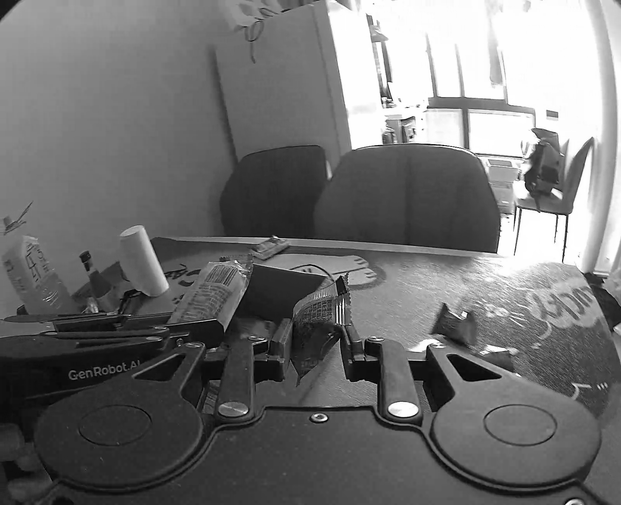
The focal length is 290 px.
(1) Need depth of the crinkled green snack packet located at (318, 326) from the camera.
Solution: 12.5 cm or so.
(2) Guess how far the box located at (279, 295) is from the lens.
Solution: 36.9 cm from the camera.
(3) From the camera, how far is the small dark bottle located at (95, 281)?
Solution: About 45.4 cm.
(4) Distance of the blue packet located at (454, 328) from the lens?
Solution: It's roughly 31.7 cm from the lens.
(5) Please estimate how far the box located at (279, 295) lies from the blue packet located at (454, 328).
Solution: Estimated: 22.4 cm.
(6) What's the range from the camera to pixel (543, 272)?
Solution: Maybe 39.3 cm.
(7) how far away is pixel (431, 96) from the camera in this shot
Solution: Roughly 250.3 cm.
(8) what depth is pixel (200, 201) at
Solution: That's 105.5 cm.
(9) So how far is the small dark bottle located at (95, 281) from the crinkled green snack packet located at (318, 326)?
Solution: About 55.7 cm apart.
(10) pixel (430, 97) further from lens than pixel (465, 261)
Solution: yes
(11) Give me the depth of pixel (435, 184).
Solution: It's about 64.8 cm away.
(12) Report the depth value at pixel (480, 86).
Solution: Roughly 221.9 cm.
